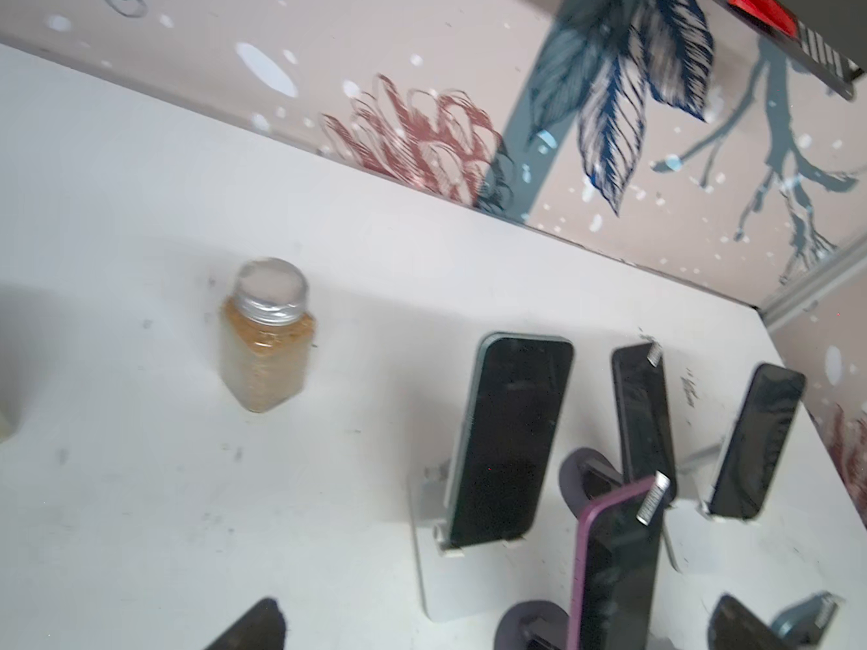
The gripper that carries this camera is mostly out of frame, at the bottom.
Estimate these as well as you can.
Is the purple phone at x=615, y=541 left or right of the robot hand?
A: left B: right
Answer:
B: right
Is the gripper currently to the right of the white phone stand at x=468, y=579, so that it must move left?
A: Yes B: No
Answer:
A: Yes
Would moving the gripper 5.3 inches in its pointing direction leave it still before the white phone stand at x=468, y=579?
A: No B: Yes
Answer:
B: Yes
Compute the distance along the gripper's forward axis from the finger tips to the purple phone at x=615, y=541.
A: 2.3 inches B: 4.9 inches
Answer:
B: 4.9 inches
